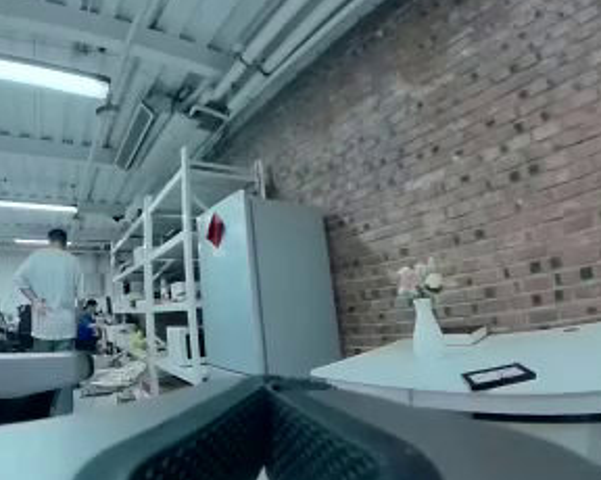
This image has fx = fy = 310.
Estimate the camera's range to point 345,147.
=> 1.760 metres
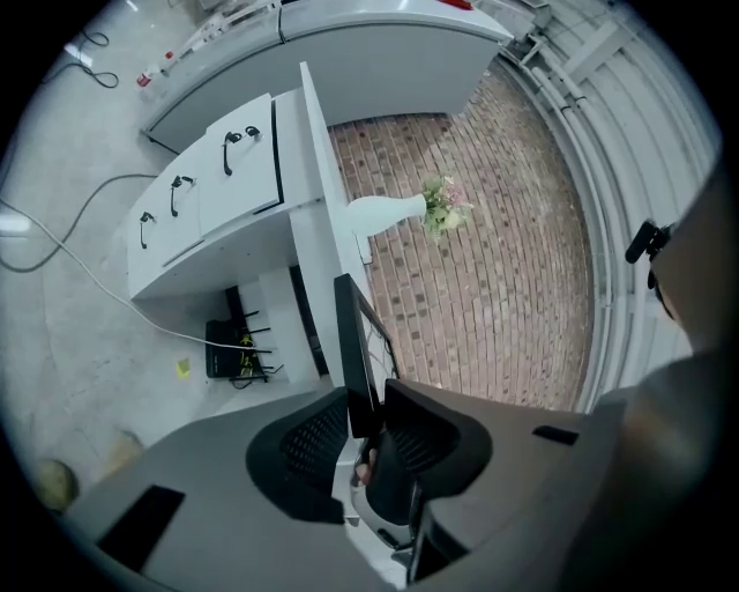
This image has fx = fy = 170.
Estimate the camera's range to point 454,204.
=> 0.373 metres
